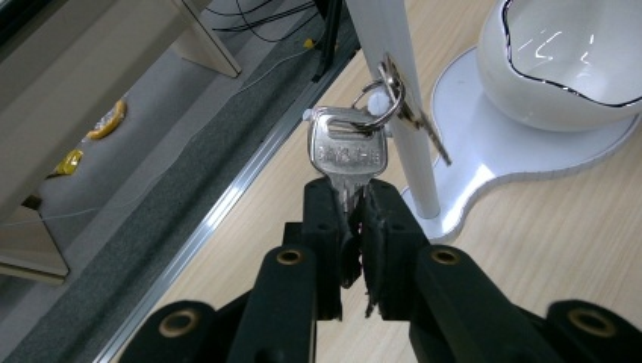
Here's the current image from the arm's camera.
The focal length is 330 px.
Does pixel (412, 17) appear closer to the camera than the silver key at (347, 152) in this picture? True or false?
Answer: false
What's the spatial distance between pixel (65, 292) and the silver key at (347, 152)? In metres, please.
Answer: 1.820 metres
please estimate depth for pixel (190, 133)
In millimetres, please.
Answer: 1687 millimetres
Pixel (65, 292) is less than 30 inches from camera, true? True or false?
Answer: false
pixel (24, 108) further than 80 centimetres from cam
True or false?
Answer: true
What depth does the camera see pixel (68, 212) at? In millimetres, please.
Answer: 1718 millimetres
